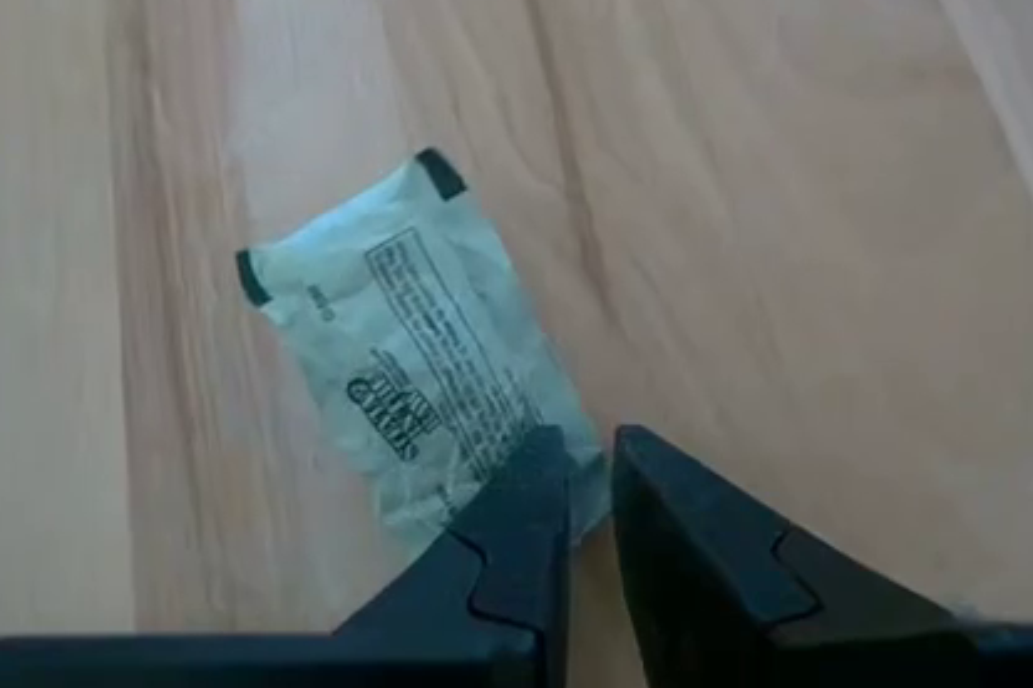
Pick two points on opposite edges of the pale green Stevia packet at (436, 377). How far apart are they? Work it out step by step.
Real size: about 3.0 cm
Edges: (328, 438), (537, 322)
Size in the image = sqrt((537 - 328)^2 + (438 - 322)^2) = 239 px
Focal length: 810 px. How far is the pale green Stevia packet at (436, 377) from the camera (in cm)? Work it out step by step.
Depth = focal length * real size / size in the image = 810 * 3.0 / 239 = 10.2 cm
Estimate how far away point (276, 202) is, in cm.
11.6
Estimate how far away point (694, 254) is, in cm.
11.3
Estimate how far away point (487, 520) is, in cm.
7.7
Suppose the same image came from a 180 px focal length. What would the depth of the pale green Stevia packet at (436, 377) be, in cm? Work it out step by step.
Depth = focal length * real size / size in the image = 180 * 3.0 / 239 = 2.3 cm
